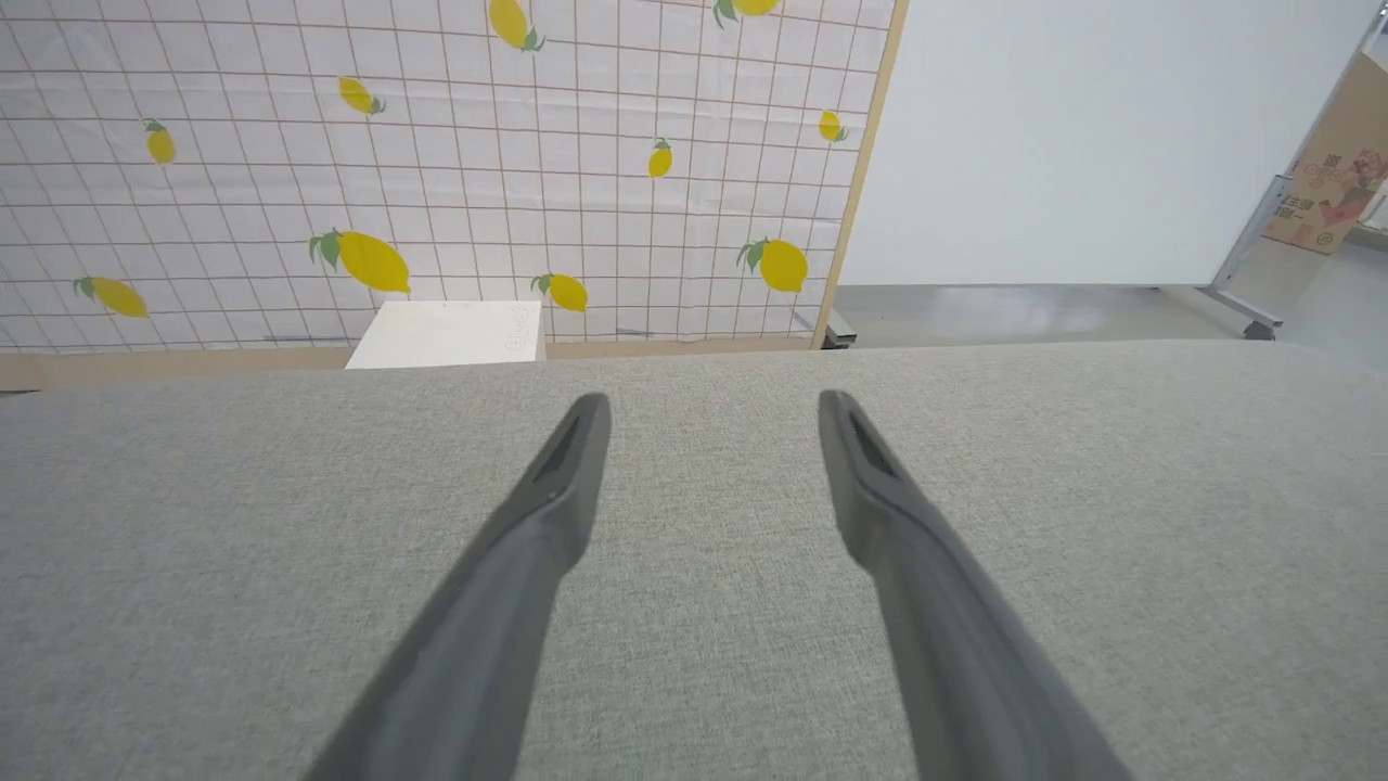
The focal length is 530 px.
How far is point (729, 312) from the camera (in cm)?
87.6
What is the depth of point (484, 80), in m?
0.625
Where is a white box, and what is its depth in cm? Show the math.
Location: (450, 332)
Edge pixels: (365, 335), (541, 330)
Span in the image = sqrt((541 - 365)**2 + (335 - 330)**2) = 176 px
Actual span ~ 23.3 cm
Depth = focal length * actual span / span in the image = 530 * 23.3 / 176 = 70.2 cm
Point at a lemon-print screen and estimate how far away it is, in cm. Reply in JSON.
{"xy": [434, 163], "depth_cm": 66.7}
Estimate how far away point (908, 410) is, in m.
0.294
